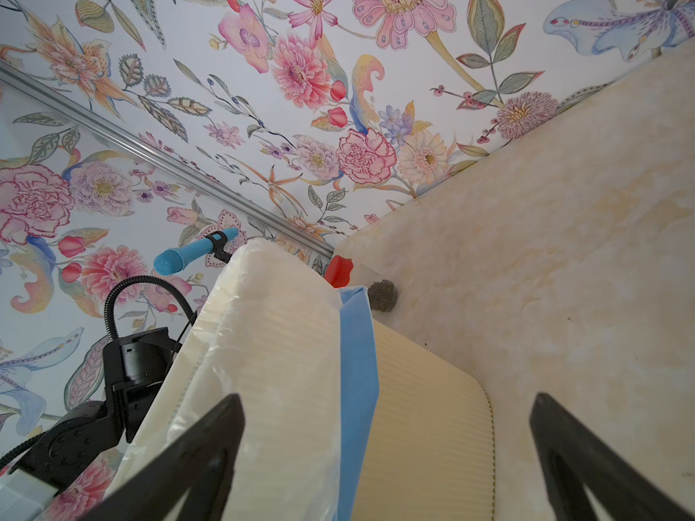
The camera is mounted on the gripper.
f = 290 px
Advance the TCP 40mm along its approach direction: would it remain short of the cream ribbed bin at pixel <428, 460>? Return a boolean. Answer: true
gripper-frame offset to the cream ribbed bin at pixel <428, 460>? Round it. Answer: In the gripper's frame, the offset from the fingertips to the cream ribbed bin at pixel <428, 460> is 4cm right, 17cm down and 8cm forward.
